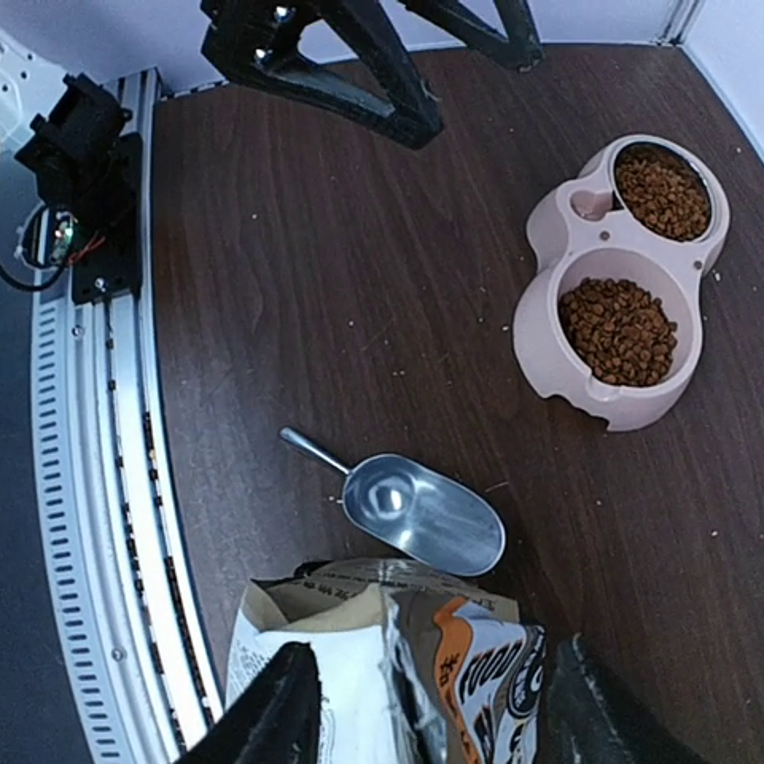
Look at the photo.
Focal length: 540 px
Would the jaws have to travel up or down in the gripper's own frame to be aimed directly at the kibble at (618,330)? Down.
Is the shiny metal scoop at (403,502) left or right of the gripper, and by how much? Left: 1.8 centimetres.
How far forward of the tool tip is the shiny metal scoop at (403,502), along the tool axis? 23.0 centimetres.
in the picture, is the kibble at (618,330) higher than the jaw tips Yes.
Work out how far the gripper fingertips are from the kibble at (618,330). 36.1 centimetres.
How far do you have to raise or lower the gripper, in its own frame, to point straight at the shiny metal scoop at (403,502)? Down: 13.1 centimetres.
